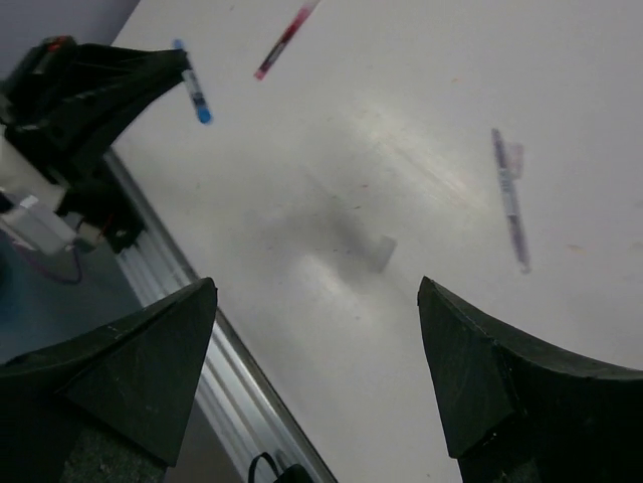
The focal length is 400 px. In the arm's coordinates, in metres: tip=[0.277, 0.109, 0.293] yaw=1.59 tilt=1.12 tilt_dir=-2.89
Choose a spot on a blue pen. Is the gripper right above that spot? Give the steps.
Blue pen: pixel (188, 74)
Going straight down, the gripper lands at: (449, 305)
Gap right in the picture ≈ -0.171 m
Gap up in the picture ≈ 0.191 m
Picture right, in the arm's axes = (cos(yaw), sin(yaw)) = (cos(1.59), sin(1.59)) = (-0.019, 1.000)
Picture up, in the arm's axes = (-sin(yaw), cos(yaw)) = (-1.000, -0.019)
Move = gap right × picture right + gap up × picture up = -0.171 × (-0.019, 1.000) + 0.191 × (-1.000, -0.019) = (-0.188, -0.175) m
Goal = tip + move = (0.277, 0.109) + (-0.188, -0.175) = (0.089, -0.066) m
Length of the move = √((-0.188)² + (-0.175)²) = 0.257 m
Lined up (within 0.02 m)? 0.257 ≥ 0.02, so no
